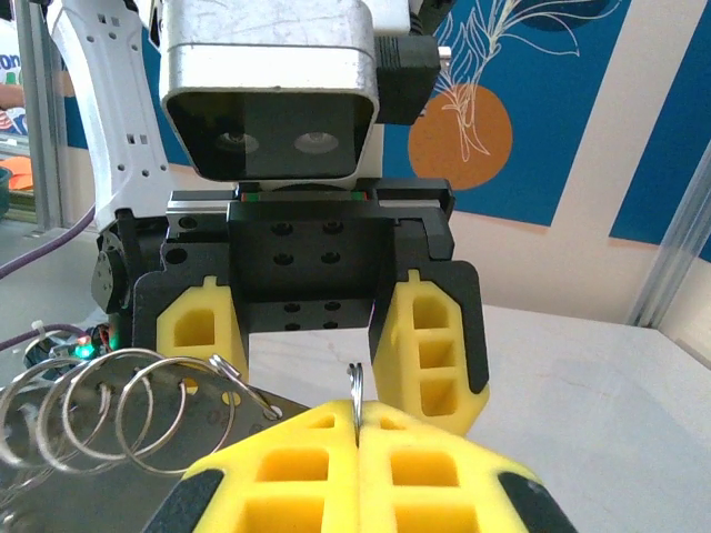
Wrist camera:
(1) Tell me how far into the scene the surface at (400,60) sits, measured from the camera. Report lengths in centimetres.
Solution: The camera is 8.8 cm from the surface at (400,60).
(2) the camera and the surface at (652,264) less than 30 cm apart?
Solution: no
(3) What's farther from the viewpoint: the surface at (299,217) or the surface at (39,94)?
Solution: The more distant is the surface at (39,94).
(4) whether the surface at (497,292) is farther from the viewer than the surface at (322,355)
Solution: yes
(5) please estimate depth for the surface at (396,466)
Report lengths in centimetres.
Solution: Roughly 7.1 cm.
